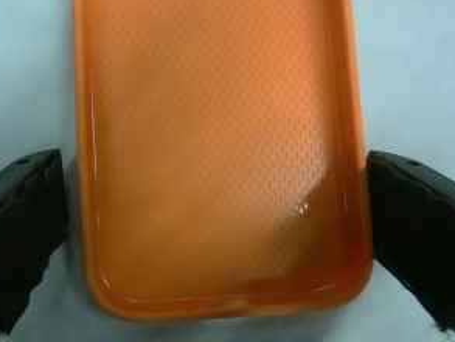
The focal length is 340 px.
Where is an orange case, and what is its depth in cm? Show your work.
Location: (222, 157)
Edges: (79, 146), (361, 134)
Span in pixels = sqrt((361 - 79)^2 + (146 - 134)^2) = 282 px
Actual span ≈ 7.1 cm
Depth = focal length * actual span / span in pixels = 340 * 7.1 / 282 = 8.6 cm
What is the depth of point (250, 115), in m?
0.09
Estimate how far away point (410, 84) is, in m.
0.10
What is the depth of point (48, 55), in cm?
10.1
